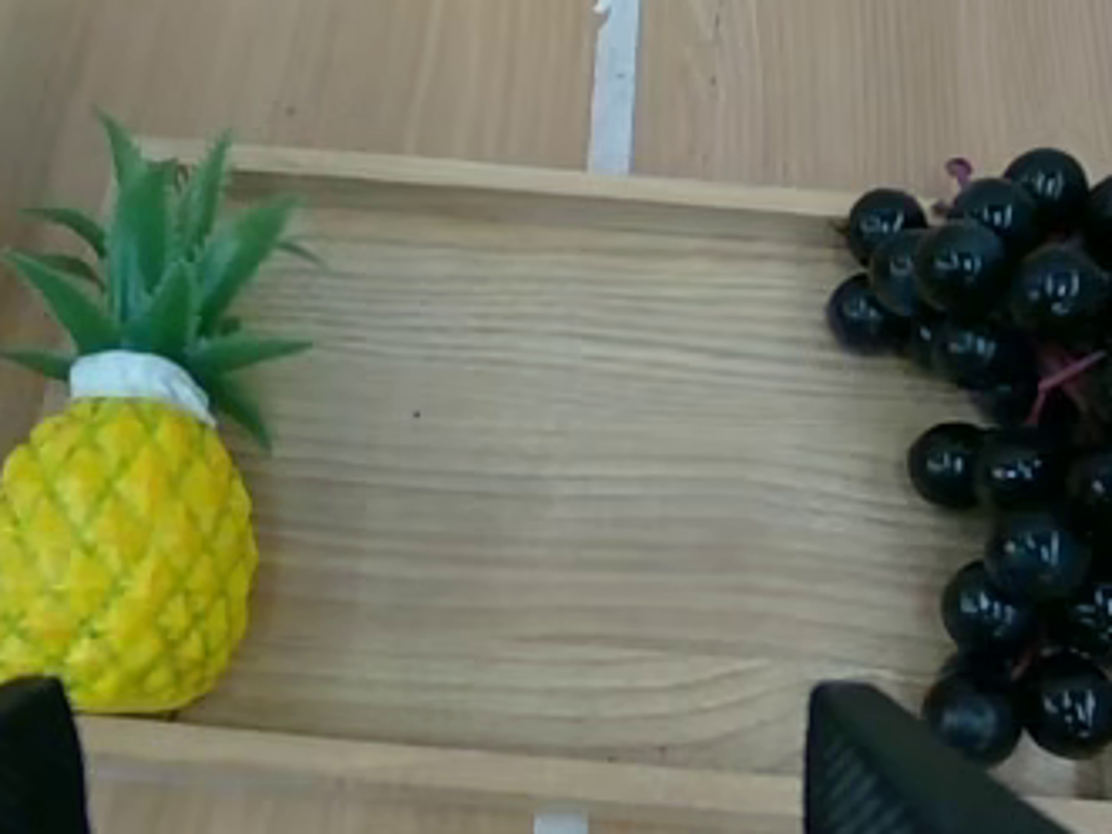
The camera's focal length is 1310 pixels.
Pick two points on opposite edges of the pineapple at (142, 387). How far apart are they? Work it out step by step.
Actual span ~ 11.8 cm
Opposite edges: (98, 712), (172, 166)
Span in pixels = sqrt((172 - 98)**2 + (712 - 166)**2) = 551 px
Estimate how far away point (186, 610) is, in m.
0.259
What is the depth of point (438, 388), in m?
0.334
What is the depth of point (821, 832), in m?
0.110
